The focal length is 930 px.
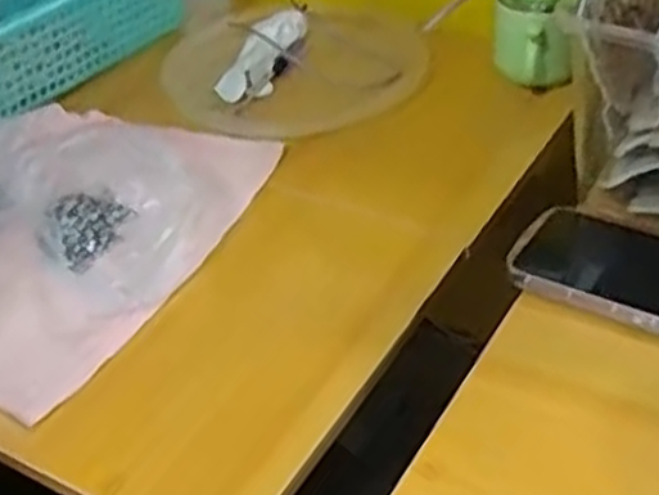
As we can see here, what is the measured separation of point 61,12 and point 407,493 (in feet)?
1.80

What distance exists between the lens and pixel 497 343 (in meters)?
0.54

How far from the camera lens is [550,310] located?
546 millimetres

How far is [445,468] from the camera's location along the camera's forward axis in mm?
471

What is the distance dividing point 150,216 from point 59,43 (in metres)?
0.21

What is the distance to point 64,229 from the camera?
693mm

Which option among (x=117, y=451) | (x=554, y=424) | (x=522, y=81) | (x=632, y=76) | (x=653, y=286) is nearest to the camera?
(x=554, y=424)

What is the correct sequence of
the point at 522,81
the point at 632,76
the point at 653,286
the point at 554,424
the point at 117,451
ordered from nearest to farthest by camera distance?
the point at 554,424 → the point at 117,451 → the point at 632,76 → the point at 653,286 → the point at 522,81

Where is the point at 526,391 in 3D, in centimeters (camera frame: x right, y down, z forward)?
(10.6, 7.8, 50.2)

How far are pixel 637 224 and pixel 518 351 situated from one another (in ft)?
0.51

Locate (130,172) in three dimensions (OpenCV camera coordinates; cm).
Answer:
(-15.3, -5.7, 71.8)

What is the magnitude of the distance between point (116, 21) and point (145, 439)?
1.563ft

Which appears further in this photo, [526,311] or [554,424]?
[526,311]

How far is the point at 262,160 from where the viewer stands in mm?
769

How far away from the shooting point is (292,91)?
853mm

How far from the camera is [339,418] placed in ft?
1.82

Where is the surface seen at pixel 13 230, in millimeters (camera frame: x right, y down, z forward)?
(-238, -12, 701)

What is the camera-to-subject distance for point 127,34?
0.91m

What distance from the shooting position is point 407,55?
88.7 centimetres

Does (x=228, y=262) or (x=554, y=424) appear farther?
(x=228, y=262)

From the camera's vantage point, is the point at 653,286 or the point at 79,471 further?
the point at 653,286

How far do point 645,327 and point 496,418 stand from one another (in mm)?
111

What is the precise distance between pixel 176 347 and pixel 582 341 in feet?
0.84
